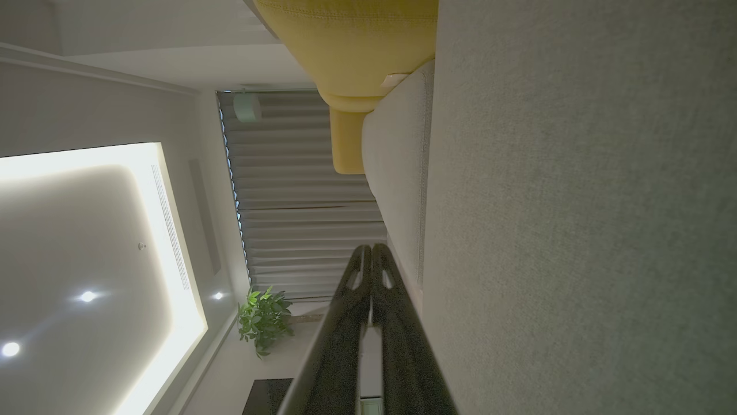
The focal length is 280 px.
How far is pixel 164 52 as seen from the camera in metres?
1.631

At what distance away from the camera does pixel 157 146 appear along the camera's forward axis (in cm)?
270.1

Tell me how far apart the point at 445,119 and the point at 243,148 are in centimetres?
381.3

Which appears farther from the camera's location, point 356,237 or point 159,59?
point 356,237

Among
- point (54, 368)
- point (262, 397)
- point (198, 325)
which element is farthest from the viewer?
point (198, 325)

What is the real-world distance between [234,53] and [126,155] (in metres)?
1.521

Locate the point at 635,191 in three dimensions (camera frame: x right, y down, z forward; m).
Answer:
(0.109, -0.016, 0.113)

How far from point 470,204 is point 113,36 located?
226.3 cm

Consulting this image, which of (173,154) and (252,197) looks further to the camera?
(252,197)

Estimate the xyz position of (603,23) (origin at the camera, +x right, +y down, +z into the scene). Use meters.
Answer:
(0.104, -0.092, 0.120)

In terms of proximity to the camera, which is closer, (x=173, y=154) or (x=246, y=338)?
(x=173, y=154)

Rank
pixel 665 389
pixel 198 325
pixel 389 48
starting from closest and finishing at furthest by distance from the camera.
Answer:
1. pixel 665 389
2. pixel 389 48
3. pixel 198 325

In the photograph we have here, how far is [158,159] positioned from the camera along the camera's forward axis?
106.45 inches

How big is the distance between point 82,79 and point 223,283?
2.729 metres

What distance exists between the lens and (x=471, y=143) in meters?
0.251

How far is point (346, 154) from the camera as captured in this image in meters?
2.854

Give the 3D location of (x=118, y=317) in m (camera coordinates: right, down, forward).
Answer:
(-2.095, 0.730, 2.306)

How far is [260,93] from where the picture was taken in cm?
340.0

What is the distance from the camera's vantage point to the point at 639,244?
0.372ft

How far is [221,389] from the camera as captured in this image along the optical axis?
2895 millimetres

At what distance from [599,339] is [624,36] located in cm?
13.5

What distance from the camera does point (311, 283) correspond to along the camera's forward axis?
4280 millimetres

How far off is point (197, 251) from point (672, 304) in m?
3.922
